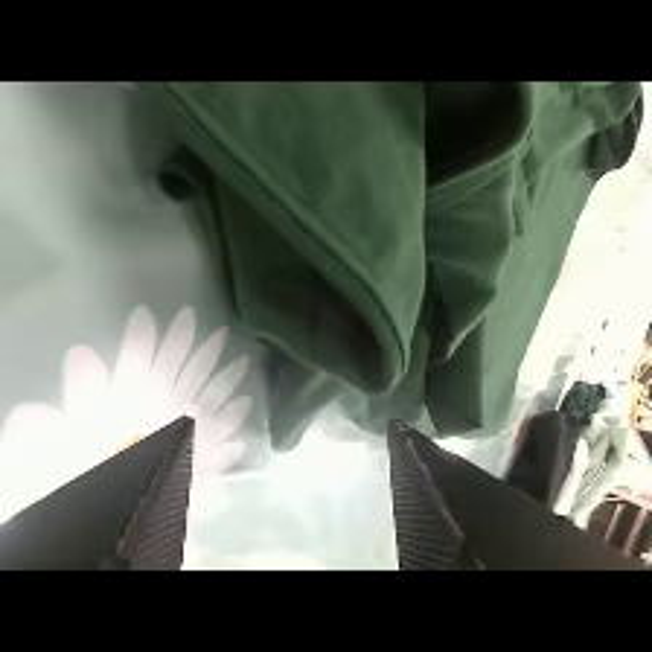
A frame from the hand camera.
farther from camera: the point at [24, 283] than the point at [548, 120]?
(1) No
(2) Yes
(1) No
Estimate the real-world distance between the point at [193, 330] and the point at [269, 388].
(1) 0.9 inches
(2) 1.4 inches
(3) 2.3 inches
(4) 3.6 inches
(3) 2.3 inches
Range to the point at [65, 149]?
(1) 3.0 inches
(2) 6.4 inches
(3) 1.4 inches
(2) 6.4 inches
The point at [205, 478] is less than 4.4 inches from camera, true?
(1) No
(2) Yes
(1) No
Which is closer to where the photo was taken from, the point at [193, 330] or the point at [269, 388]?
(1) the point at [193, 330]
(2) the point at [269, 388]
(1) the point at [193, 330]
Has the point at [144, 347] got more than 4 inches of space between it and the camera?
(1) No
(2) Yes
(2) Yes
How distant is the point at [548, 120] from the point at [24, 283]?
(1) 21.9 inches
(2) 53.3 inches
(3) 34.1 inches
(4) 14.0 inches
(4) 14.0 inches
